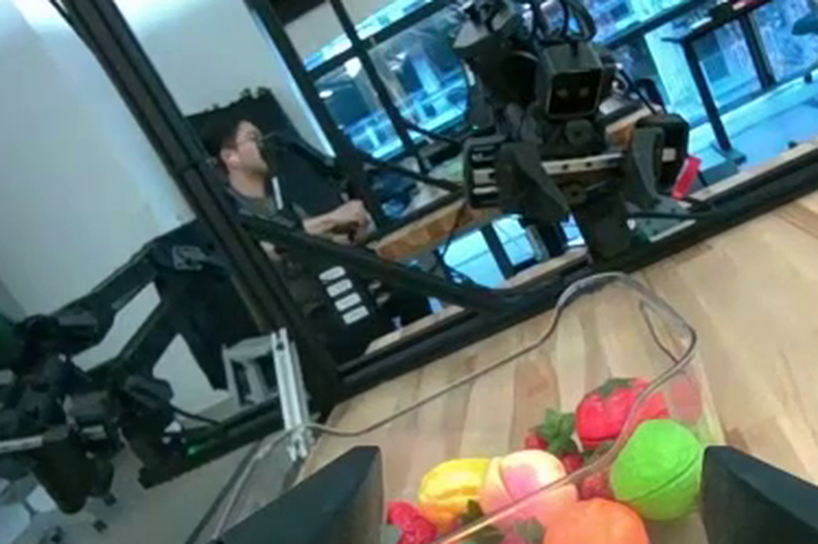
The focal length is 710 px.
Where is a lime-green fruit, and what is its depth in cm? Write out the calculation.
Location: (655, 477)
Edge pixels: (652, 519), (660, 421)
Size in the image = sqrt((660 - 652)^2 + (519 - 421)^2) = 98 px
Real size ≈ 4.3 cm
Distance from the camera = focal length * real size / size in the image = 710 * 4.3 / 98 = 31.2 cm
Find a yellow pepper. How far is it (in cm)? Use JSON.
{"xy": [449, 486], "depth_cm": 37.3}
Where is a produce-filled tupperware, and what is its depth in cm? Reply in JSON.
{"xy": [596, 514], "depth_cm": 30.5}
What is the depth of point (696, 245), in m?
0.727
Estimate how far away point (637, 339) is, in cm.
59.2
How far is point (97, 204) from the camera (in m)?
3.766
